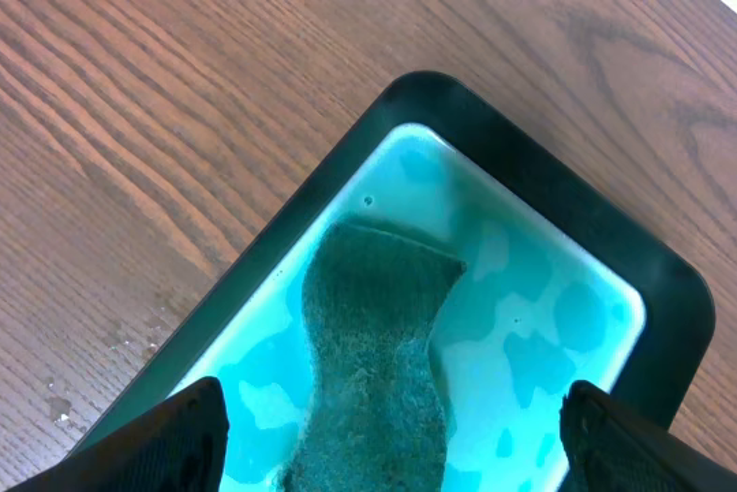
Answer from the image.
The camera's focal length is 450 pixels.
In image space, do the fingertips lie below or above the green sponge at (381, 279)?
Below
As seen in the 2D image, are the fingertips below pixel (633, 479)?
No
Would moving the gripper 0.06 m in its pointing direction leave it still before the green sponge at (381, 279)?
Yes
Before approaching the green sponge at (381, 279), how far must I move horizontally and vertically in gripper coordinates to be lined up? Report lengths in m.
0.005 to the left and 0.022 down
